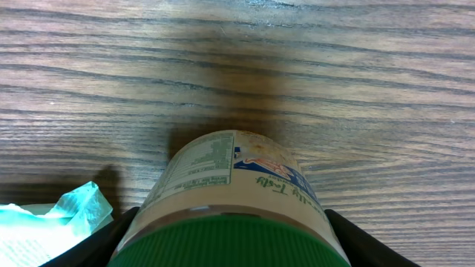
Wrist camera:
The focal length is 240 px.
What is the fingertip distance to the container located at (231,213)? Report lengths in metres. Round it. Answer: approx. 0.03 m
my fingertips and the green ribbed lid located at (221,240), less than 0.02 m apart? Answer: no
